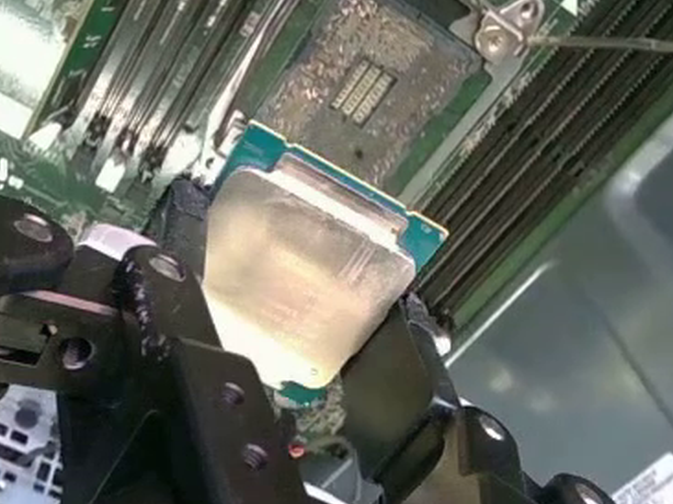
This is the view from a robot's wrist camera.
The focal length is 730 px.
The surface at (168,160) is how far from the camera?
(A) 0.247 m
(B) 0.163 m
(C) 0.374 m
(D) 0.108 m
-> A
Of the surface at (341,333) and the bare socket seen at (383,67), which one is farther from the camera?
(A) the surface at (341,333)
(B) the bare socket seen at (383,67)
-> B
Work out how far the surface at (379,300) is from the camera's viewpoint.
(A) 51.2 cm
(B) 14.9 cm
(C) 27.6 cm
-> B
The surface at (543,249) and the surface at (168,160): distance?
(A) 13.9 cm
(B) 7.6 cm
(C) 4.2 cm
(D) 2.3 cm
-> A
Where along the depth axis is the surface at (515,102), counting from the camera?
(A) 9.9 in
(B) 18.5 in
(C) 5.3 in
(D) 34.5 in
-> A
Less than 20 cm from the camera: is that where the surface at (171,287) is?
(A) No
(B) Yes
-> B
